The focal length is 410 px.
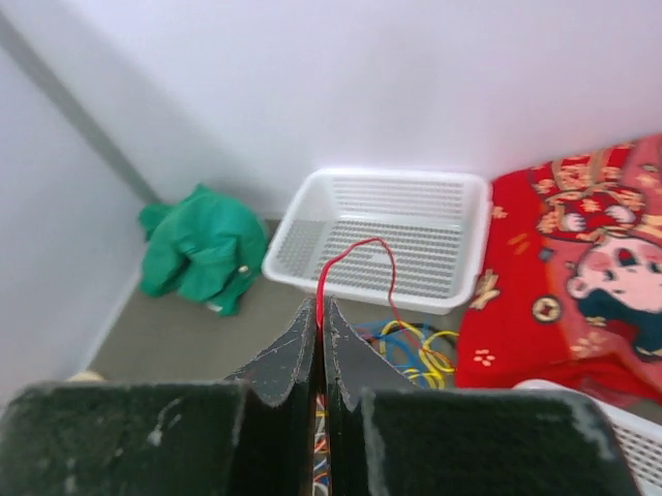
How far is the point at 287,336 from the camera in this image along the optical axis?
0.341ft

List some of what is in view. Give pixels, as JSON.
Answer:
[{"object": "thin red wire", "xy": [321, 286]}]

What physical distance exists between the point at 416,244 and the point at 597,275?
1.075 feet

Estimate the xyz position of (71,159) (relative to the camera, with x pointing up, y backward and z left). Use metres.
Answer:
(0.191, -0.832, 0.537)

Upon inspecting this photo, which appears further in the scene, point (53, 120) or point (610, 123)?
point (53, 120)

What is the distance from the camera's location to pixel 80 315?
0.862 meters

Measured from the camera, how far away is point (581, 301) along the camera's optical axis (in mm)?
487

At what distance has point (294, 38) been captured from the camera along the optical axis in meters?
0.603

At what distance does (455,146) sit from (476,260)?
0.695ft

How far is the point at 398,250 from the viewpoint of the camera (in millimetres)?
769

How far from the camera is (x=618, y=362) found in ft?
1.710

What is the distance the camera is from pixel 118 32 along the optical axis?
2.194 ft

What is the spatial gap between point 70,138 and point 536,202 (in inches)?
34.73

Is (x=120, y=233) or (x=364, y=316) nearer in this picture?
(x=364, y=316)

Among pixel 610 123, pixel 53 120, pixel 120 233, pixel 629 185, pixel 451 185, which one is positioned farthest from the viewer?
pixel 120 233

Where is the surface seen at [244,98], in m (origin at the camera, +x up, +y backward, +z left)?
(0.271, -0.716, 0.153)

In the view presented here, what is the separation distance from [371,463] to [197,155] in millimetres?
914

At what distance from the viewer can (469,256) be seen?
0.622 metres
